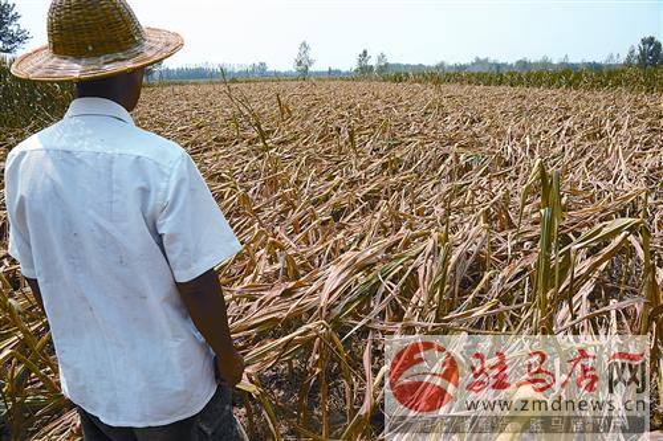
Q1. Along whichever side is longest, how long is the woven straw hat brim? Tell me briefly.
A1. I'd guess 38 cm.

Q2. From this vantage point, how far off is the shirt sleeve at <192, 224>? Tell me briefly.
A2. Around 131 cm.

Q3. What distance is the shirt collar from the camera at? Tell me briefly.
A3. Estimated at 134 cm.

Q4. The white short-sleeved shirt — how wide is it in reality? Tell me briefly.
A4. It's about 44 cm across.

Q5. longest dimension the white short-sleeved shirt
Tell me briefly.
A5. Looks like 71 cm.

